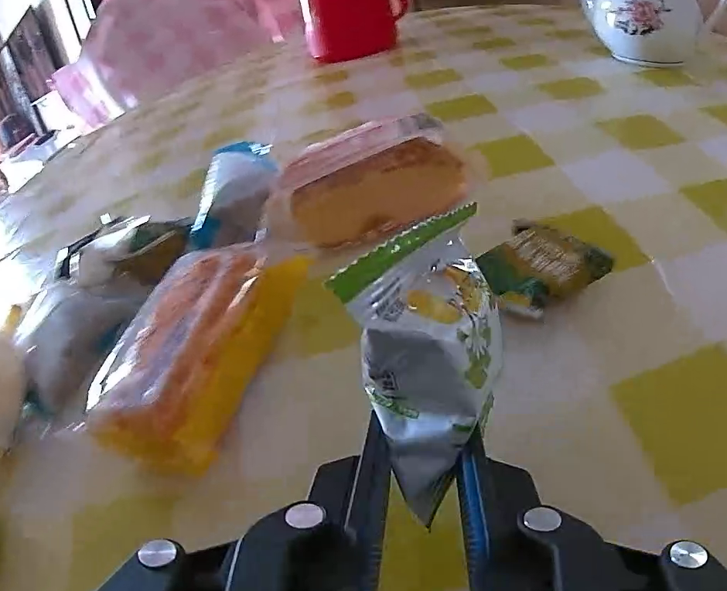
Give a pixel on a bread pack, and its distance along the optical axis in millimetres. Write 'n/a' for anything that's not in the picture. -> (377, 190), 241 mm
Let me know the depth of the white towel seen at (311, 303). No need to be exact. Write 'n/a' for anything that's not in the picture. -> n/a
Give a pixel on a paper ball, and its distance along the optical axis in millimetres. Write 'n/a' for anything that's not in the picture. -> n/a
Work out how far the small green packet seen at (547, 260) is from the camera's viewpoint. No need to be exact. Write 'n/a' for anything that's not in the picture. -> 184 mm.
